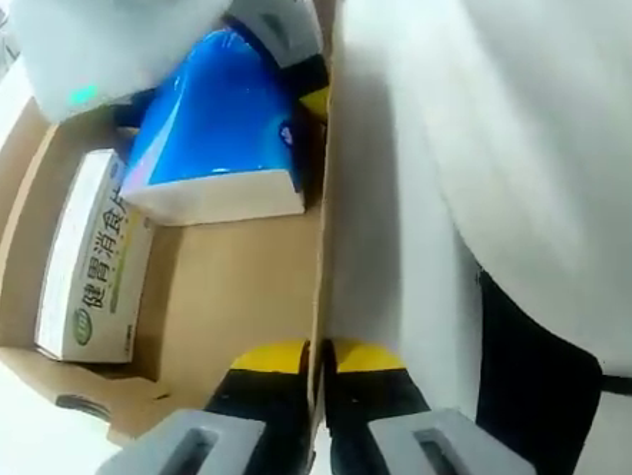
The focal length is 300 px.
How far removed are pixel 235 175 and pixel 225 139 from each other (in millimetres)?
21

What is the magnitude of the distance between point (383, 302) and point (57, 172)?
20.0 centimetres

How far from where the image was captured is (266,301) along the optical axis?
0.167 m

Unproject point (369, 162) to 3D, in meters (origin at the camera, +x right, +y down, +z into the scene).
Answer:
(0.035, -0.049, 0.191)

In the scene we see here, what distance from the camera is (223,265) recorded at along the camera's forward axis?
0.176 metres

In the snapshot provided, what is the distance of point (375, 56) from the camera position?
0.228 m

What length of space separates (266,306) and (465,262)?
0.384ft

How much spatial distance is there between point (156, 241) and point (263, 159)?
0.107m

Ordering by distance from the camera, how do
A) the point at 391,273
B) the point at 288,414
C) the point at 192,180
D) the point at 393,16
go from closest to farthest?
the point at 288,414 → the point at 192,180 → the point at 391,273 → the point at 393,16

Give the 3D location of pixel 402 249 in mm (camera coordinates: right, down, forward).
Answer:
(50, 8, 170)

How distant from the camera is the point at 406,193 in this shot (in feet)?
0.594

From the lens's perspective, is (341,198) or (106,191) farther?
(341,198)

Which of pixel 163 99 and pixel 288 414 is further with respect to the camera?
pixel 163 99

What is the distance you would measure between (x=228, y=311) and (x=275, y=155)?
9.3cm

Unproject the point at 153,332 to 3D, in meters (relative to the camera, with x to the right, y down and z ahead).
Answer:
(-0.101, 0.062, 0.165)

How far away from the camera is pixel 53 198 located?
121 mm

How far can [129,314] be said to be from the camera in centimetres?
16.1

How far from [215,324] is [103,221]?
0.086 m

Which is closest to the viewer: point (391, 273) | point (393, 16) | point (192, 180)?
point (192, 180)

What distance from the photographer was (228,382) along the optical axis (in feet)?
0.249

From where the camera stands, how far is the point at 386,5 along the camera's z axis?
0.263 metres

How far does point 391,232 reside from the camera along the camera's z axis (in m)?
0.174

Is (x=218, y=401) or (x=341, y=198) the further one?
(x=341, y=198)
